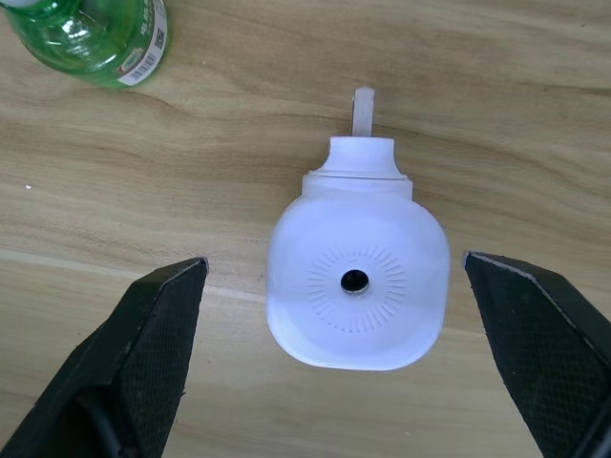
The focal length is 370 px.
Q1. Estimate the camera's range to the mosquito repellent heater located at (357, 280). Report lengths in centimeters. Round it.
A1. 10 cm

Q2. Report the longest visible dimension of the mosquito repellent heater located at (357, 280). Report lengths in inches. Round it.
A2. 4 in

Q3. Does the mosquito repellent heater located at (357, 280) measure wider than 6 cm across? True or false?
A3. false

